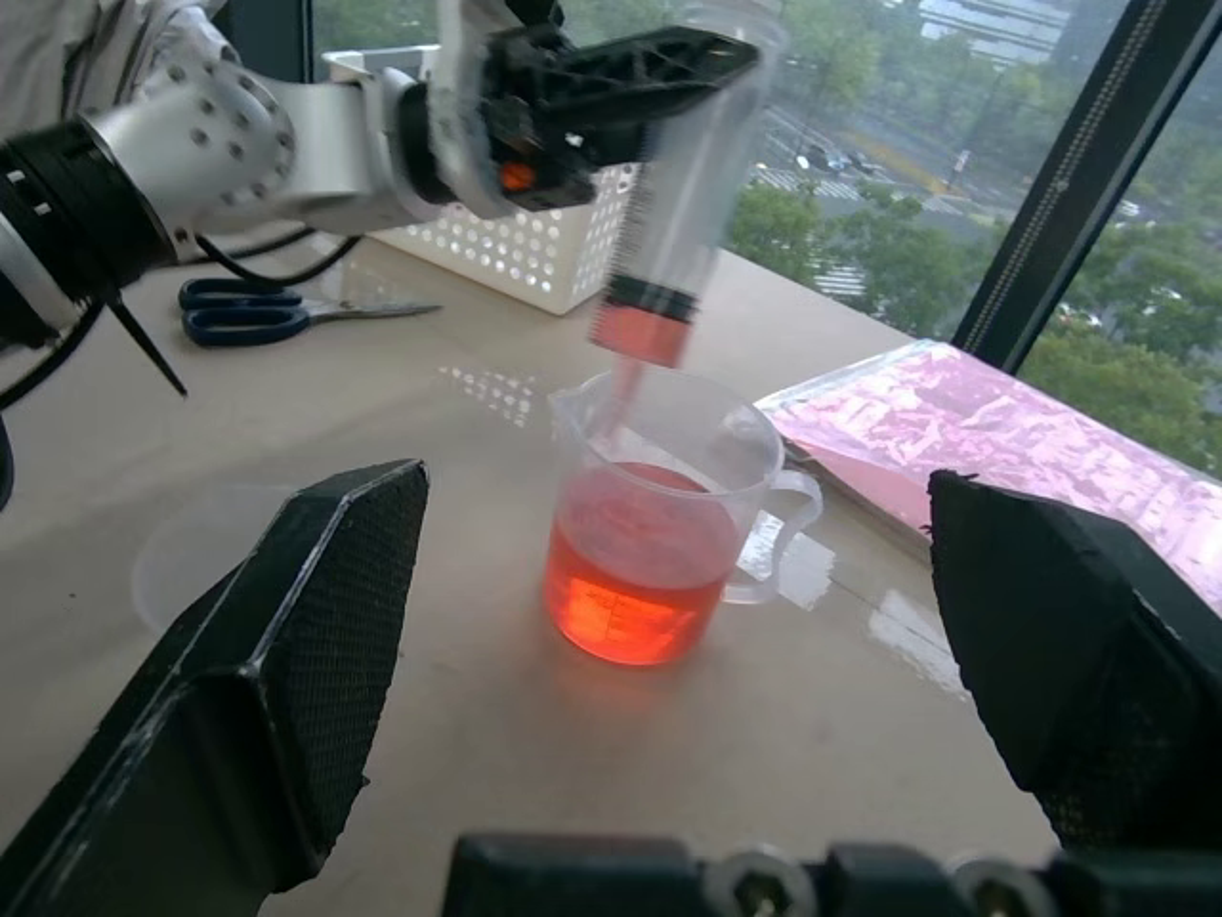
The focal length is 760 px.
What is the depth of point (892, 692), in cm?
34.0
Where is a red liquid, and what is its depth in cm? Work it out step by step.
Pixel: (642, 558)
Edge pixels: (553, 543), (721, 586)
Size in pixels = sqrt((721 - 553)^2 + (586 - 543)^2) = 173 px
Actual size: about 7.4 cm
Depth = focal length * actual size / size in pixels = 760 * 7.4 / 173 = 32.5 cm
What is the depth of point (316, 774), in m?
0.067
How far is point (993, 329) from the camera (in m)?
0.795
